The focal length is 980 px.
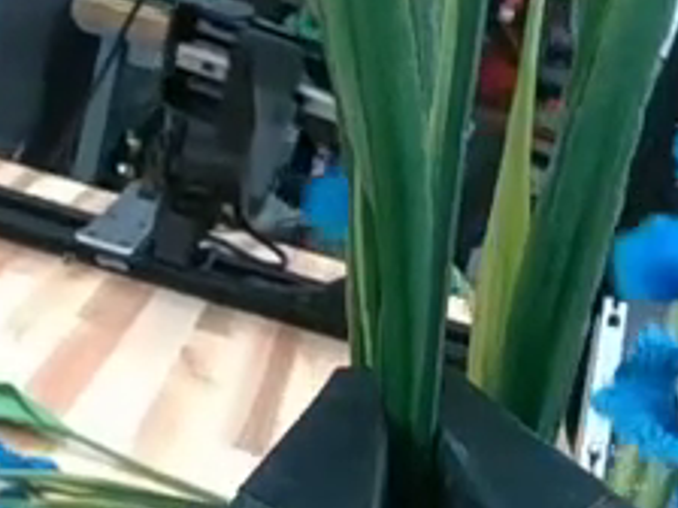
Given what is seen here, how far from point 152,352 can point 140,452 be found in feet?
0.441

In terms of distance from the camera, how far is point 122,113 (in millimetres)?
2331

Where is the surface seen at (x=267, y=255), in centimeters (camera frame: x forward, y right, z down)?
(94.1, -6.9, 0.1)

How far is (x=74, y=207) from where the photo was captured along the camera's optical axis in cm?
92.1

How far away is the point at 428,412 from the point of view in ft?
0.306

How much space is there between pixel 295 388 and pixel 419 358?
66.9 centimetres

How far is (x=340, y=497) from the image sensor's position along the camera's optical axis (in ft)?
0.245

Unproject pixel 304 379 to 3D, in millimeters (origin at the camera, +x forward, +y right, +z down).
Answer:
(778, -28, 99)

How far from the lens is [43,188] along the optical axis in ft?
3.270

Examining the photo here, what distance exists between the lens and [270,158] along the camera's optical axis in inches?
15.29

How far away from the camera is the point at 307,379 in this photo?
780 mm

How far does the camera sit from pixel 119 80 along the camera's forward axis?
90.18 inches

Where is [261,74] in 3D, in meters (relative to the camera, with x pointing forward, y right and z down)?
(0.384, -0.030, -0.071)

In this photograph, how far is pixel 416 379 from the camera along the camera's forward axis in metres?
0.101
